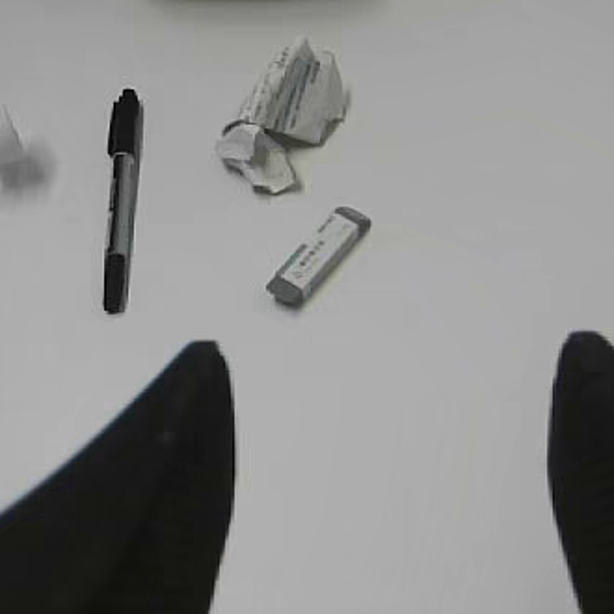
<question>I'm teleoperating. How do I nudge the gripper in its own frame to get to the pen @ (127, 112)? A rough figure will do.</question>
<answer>left by 13 centimeters, then down by 7 centimeters, then forward by 36 centimeters</answer>
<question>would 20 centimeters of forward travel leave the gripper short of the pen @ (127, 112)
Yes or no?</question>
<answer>yes</answer>
